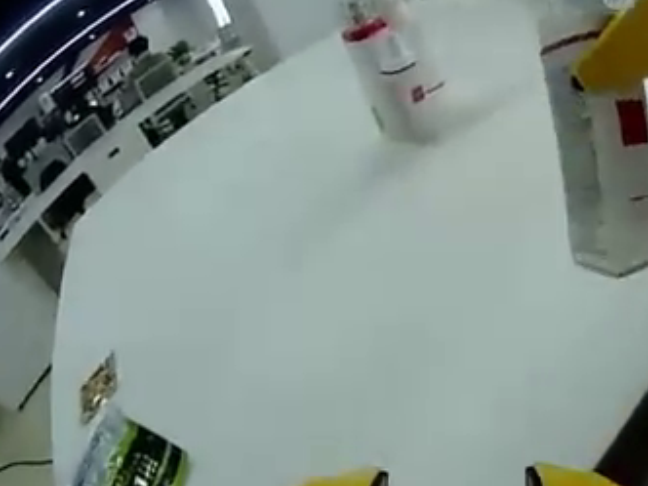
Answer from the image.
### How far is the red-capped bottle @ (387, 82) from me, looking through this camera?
Looks like 0.367 meters.

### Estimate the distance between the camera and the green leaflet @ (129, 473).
The depth is 0.259 meters.

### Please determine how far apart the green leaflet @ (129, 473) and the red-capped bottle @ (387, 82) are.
My estimate is 0.397 meters.

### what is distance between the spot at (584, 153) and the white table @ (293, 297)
Just about 0.236 meters.

